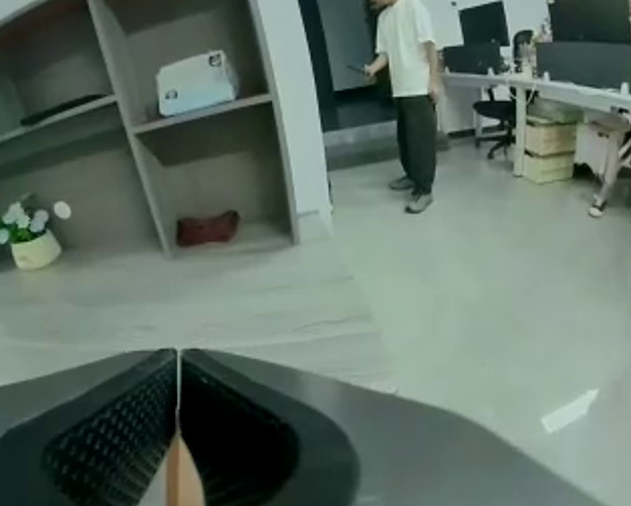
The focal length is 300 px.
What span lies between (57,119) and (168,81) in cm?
21.7

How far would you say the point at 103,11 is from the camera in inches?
12.50

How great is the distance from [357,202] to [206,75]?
198.3cm

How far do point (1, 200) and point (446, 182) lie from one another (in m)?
2.78

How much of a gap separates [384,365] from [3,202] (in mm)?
909

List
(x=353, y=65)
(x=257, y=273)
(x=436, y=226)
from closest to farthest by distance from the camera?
(x=257, y=273), (x=436, y=226), (x=353, y=65)

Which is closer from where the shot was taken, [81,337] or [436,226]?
[81,337]

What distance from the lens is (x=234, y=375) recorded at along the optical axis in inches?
3.52

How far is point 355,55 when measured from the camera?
3319 millimetres

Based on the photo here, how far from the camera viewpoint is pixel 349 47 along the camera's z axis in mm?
3255

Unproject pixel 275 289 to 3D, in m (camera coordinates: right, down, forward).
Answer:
(-0.060, 0.057, 0.480)

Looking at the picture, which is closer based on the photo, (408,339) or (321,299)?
(321,299)

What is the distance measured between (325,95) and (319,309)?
11.809 feet

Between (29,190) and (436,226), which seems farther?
(436,226)

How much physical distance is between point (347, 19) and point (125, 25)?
141.50 inches

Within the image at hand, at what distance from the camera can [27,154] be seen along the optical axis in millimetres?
461

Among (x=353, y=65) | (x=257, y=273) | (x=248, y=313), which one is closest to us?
(x=248, y=313)

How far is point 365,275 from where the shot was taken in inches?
64.72

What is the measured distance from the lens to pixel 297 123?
59.5cm

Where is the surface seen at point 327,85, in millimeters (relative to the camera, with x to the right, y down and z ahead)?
(255, -1947, 3417)

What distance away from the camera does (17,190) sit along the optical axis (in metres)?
0.50

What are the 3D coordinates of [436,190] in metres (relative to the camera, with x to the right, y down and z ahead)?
(0.940, -0.445, 2.425)

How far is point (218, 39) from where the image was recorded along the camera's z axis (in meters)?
0.47
